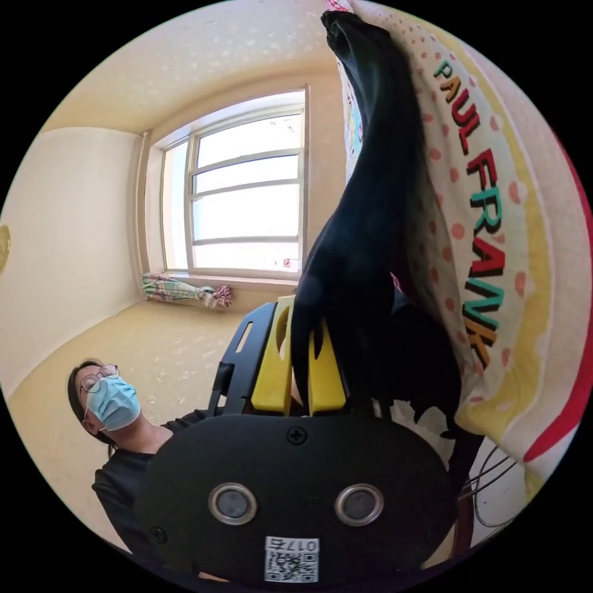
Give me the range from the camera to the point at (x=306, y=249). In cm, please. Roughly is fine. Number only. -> 151
